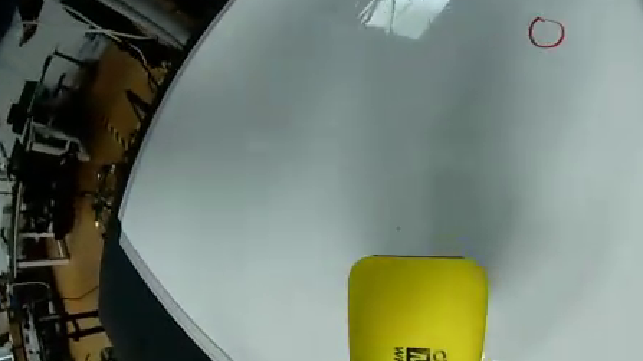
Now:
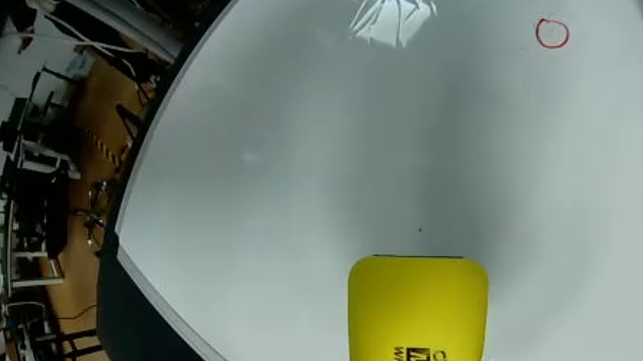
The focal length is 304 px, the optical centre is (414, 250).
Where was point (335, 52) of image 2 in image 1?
[341, 45]
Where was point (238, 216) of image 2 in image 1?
[239, 205]
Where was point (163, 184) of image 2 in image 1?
[167, 172]
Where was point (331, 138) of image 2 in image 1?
[334, 131]
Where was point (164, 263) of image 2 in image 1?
[166, 250]
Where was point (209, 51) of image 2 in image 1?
[216, 41]
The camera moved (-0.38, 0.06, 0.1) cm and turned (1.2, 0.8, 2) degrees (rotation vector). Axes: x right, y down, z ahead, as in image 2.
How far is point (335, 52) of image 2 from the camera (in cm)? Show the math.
Match in image 1: (341, 45)
Lens distortion: too large to triangulate
Depth ≈ 18.8 cm
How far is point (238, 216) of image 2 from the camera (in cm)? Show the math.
Match in image 1: (239, 205)
Lens distortion: too large to triangulate
Depth ≈ 19.5 cm
